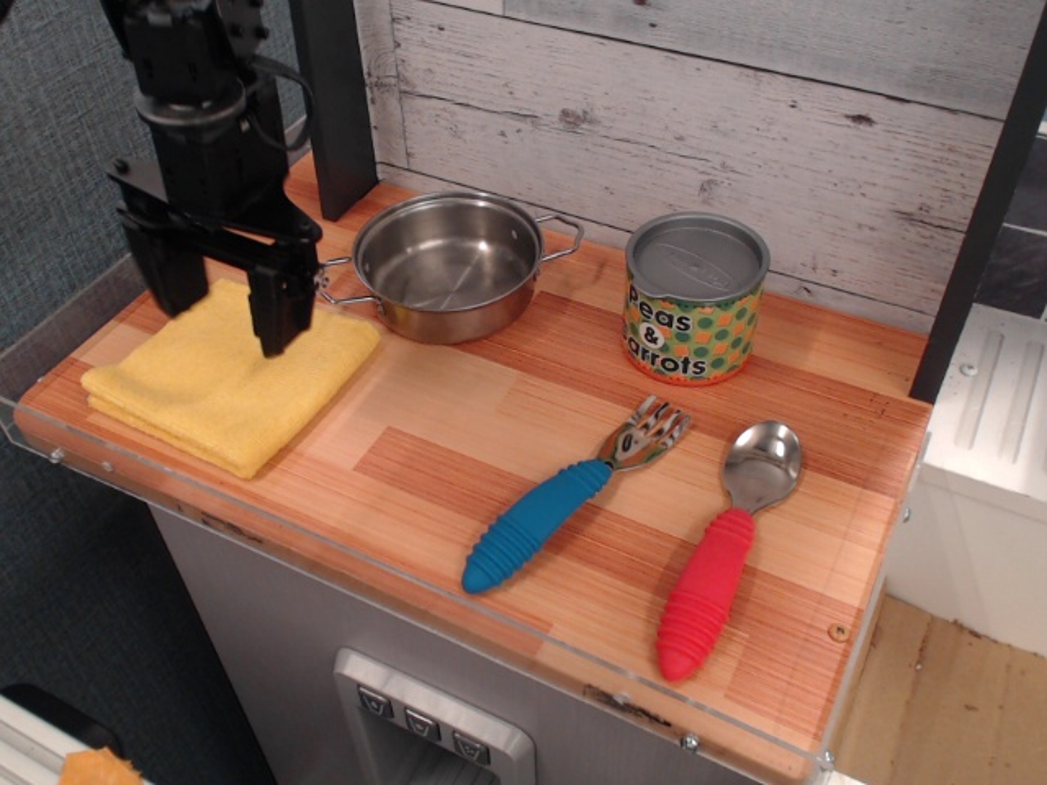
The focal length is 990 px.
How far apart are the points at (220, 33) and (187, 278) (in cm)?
12.8
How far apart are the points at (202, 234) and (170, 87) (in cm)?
7.2
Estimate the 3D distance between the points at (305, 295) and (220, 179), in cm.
6.6
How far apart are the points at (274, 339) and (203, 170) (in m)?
0.08
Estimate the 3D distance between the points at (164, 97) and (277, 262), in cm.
7.4
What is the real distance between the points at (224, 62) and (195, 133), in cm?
2.8
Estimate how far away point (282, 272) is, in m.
0.40
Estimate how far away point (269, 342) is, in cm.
42.6
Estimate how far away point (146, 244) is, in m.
0.42
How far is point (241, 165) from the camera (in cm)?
39.4
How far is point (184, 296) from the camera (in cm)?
45.2
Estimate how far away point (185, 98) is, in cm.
36.4
